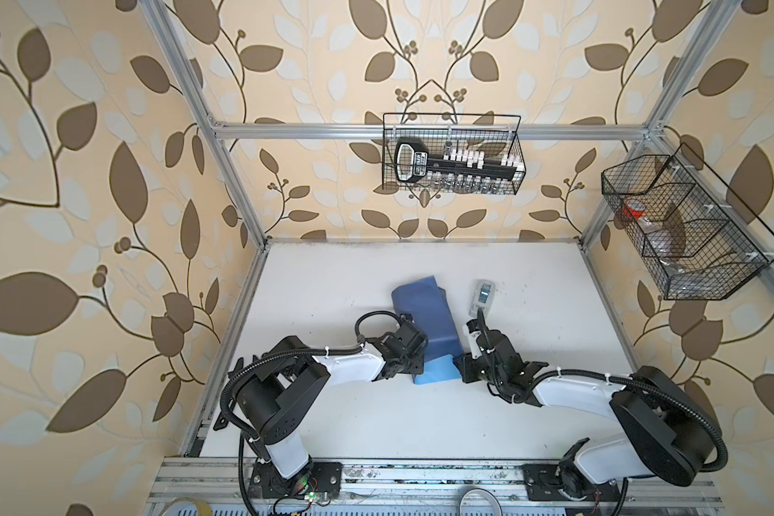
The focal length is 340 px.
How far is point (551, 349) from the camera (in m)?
0.96
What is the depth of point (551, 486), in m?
0.74
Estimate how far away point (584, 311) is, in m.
1.05
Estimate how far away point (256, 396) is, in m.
0.48
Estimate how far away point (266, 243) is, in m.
1.25
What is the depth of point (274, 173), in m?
1.06
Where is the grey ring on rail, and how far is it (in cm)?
(480, 512), 72.2 cm
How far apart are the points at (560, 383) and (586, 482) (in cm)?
22.1
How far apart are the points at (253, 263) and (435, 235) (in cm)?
66.8
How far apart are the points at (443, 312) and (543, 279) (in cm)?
39.8
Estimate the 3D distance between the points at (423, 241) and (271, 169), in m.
0.56
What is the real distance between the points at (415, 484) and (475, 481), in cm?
13.4
